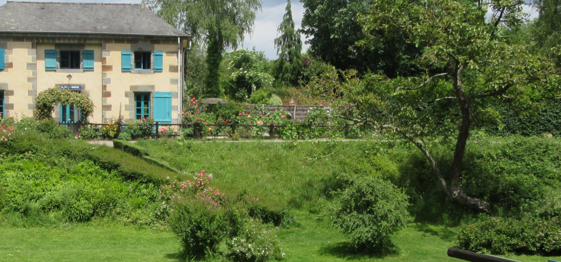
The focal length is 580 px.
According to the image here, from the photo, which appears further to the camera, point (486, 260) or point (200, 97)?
point (200, 97)

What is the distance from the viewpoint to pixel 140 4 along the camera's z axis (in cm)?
2841

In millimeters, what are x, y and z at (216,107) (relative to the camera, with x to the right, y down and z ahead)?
(-2915, -1056, 26099)

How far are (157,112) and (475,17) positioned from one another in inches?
617

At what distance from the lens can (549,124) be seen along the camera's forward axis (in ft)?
82.8

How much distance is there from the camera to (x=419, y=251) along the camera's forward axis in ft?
42.0

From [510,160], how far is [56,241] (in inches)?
540

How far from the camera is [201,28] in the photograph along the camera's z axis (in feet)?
118

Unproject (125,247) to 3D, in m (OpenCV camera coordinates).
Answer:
(-3.33, 2.50, 12.11)

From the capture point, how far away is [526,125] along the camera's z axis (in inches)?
999

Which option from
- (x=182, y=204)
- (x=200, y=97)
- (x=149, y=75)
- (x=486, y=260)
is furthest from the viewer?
(x=200, y=97)

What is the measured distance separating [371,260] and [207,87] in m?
27.2

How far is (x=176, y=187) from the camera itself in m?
14.9

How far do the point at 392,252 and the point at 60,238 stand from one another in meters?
7.40

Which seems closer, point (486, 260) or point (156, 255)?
point (486, 260)

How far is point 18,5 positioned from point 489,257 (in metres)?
25.0

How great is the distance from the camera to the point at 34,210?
14031 millimetres

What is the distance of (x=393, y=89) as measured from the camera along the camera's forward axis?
51.8 ft

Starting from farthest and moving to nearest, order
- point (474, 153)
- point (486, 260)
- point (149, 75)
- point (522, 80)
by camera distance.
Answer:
point (149, 75), point (474, 153), point (522, 80), point (486, 260)

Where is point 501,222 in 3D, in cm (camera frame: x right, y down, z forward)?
(491, 204, 1310)

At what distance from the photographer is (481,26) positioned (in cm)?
1438

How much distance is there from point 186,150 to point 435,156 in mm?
8316

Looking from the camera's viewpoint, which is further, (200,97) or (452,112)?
(200,97)
